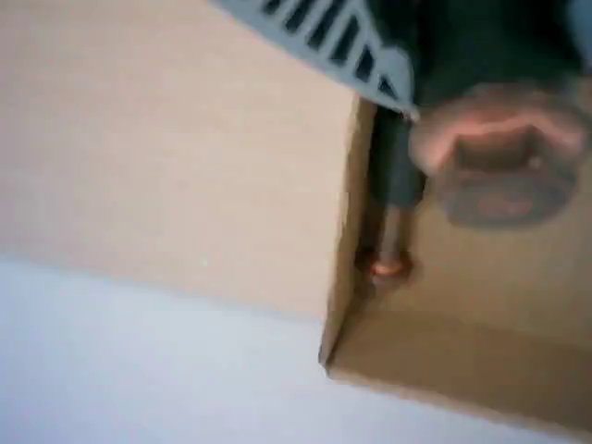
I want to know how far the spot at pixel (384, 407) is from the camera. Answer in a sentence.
The spot at pixel (384, 407) sits about 261 mm away.
